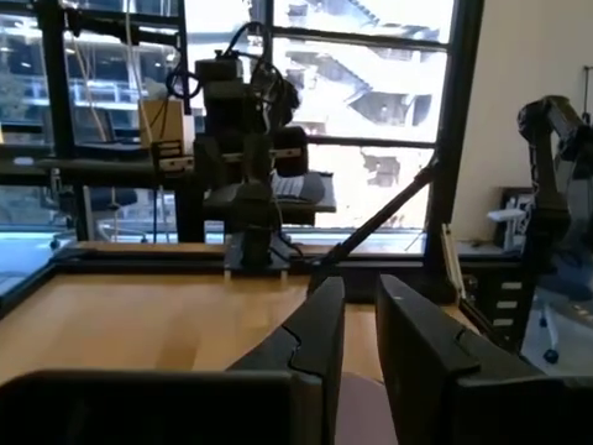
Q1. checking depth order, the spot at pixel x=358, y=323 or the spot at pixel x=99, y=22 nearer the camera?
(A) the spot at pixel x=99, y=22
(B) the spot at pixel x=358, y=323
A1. B

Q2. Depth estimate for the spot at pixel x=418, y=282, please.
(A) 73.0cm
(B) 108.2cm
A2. A

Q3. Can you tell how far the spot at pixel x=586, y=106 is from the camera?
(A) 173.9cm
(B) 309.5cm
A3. B

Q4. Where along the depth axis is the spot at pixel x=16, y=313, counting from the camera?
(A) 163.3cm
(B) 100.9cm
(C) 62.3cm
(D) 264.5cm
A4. C

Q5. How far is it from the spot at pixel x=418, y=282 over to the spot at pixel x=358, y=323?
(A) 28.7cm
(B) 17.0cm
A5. B

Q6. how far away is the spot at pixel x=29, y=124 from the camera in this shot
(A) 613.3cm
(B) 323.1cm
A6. B

